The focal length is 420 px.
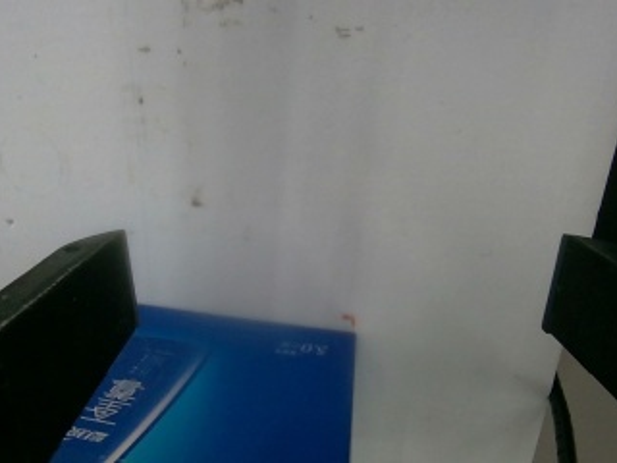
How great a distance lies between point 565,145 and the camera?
250 millimetres

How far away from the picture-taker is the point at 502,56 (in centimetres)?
24.0

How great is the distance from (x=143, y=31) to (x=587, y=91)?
0.267 metres

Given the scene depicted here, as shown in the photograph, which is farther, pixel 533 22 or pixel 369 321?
pixel 369 321

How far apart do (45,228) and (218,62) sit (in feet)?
0.608

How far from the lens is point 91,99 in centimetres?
27.8

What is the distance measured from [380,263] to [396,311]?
3.8cm

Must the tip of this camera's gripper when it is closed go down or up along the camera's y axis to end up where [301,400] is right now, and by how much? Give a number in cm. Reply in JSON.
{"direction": "down", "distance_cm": 8.7}

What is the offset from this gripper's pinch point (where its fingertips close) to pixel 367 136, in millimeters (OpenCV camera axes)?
(30, -67, 148)

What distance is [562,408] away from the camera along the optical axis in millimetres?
292

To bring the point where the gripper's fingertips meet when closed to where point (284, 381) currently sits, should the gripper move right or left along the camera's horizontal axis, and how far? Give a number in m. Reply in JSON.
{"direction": "left", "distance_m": 0.021}

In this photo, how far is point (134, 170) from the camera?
0.948ft

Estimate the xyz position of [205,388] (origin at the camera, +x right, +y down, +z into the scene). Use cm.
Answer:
(-5.9, 8.9, 23.5)

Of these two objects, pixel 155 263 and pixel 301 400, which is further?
pixel 155 263

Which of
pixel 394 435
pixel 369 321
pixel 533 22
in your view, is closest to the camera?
pixel 533 22

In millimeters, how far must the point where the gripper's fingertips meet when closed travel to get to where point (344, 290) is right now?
185

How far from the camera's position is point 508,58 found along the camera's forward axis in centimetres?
24.0

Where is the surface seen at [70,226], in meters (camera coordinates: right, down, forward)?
(-0.179, -0.004, 0.309)

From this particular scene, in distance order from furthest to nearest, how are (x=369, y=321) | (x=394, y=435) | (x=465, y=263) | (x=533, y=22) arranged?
(x=394, y=435) > (x=369, y=321) > (x=465, y=263) > (x=533, y=22)

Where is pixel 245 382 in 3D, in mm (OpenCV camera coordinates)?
(-37, 89, 244)

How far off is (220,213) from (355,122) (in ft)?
0.360

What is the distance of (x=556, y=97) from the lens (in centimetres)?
24.3

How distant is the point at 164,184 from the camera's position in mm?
289

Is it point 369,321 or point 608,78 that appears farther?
point 369,321

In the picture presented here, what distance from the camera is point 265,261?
0.971 ft

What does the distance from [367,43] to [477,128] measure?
8.3 centimetres

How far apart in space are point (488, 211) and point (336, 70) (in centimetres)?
12.9
